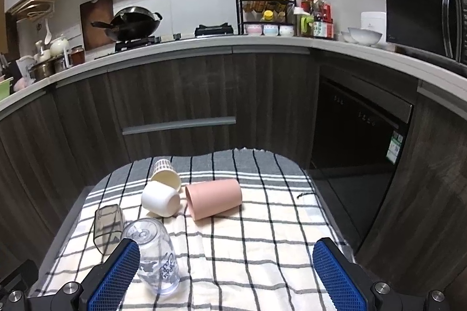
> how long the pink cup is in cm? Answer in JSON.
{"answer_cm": 10.9}
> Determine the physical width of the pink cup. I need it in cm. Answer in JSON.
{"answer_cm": 6.5}
